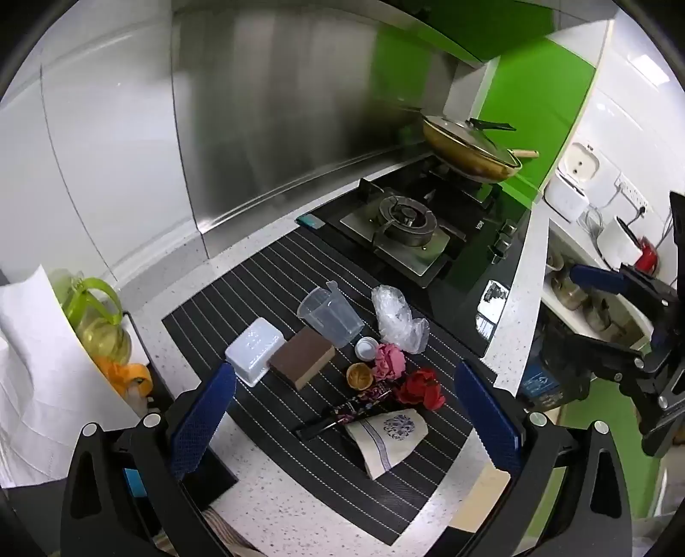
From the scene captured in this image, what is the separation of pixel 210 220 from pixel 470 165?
0.599 meters

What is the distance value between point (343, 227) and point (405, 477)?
0.419m

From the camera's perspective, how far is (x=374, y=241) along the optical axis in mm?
427

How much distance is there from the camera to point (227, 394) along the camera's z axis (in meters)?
0.095

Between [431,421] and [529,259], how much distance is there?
515 mm

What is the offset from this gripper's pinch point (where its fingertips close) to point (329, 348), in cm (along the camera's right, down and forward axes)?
(-1.8, 3.7, 18.1)

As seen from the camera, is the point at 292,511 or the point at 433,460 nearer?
the point at 292,511

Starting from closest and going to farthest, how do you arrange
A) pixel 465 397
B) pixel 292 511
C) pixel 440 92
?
pixel 465 397 < pixel 292 511 < pixel 440 92

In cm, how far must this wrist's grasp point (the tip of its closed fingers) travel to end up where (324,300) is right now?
19.3

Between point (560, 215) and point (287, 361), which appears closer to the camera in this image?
point (287, 361)

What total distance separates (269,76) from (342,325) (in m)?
0.364

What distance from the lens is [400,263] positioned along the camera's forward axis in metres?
0.447

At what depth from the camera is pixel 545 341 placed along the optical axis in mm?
922

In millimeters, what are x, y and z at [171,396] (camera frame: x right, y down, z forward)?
(-221, 137, 262)

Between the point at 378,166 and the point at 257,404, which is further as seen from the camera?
the point at 378,166

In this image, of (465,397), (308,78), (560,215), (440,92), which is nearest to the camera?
(465,397)

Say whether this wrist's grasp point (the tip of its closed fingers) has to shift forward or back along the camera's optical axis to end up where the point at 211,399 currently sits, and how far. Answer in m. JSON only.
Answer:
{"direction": "back", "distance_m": 0.048}

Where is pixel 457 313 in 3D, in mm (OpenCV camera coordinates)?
(188, 41, 407)

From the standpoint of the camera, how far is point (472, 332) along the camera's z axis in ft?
1.274

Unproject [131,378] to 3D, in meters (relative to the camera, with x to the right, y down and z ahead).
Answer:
(-0.233, 0.097, 0.204)

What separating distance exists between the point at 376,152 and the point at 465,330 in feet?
1.606

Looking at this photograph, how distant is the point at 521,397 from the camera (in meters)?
1.066

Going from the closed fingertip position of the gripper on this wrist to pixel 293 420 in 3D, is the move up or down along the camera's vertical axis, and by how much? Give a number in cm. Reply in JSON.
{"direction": "down", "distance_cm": 12.0}

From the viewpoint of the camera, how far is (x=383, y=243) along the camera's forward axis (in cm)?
47.0

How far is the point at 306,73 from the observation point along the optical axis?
311 millimetres

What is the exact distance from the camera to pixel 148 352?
11.35 inches

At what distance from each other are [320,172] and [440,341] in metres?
0.399
